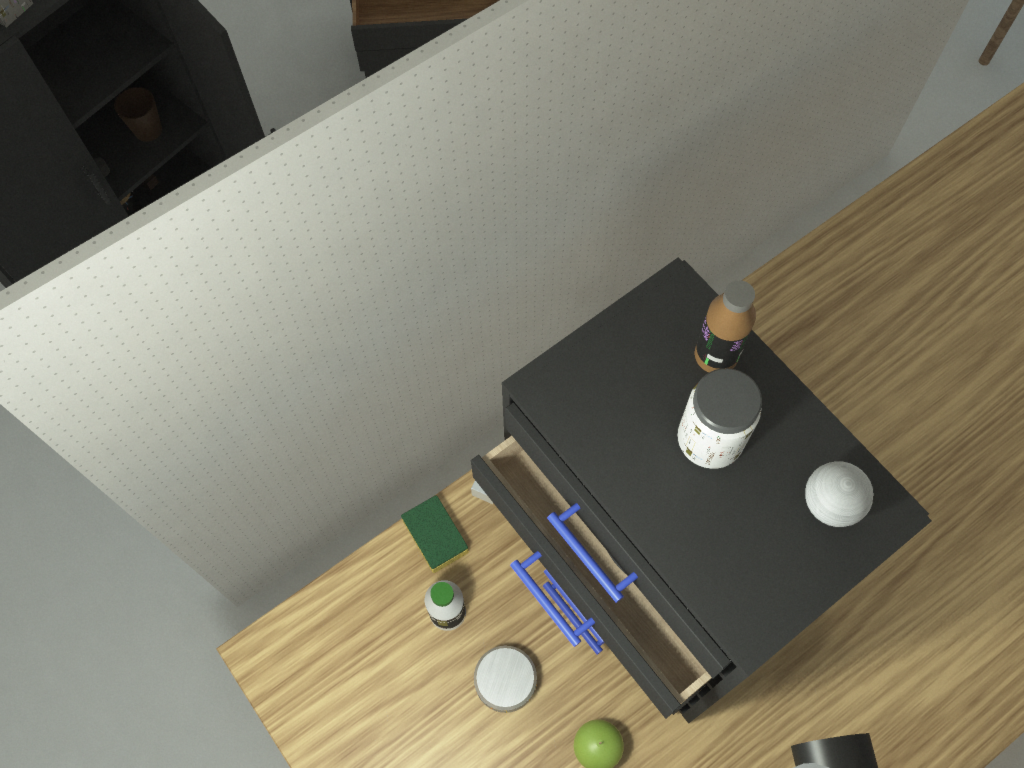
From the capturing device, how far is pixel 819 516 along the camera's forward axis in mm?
1097

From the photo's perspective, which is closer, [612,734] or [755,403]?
[755,403]

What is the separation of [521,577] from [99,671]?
1.342 m

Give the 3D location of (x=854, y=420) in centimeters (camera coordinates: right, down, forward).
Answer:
(51.6, 5.5, 163.1)

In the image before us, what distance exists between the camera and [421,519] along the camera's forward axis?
1546 millimetres

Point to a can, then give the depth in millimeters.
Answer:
(505, 679), 1452 millimeters

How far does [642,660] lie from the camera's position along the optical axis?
46.17 inches

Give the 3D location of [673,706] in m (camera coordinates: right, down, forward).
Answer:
(0.172, 0.343, 1.153)

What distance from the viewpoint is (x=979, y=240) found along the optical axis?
5.752 feet

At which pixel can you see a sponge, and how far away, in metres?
(435, 534), 1.537 metres

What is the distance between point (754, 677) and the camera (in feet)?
4.867

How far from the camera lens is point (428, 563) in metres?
1.521

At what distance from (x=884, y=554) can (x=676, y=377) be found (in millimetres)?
284

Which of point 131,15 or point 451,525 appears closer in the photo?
point 451,525

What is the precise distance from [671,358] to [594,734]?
0.523 metres

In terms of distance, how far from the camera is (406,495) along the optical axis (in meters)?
2.352

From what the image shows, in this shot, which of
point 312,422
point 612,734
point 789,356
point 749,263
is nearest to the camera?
point 612,734

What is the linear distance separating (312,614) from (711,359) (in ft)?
2.306

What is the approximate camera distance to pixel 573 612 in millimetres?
1472
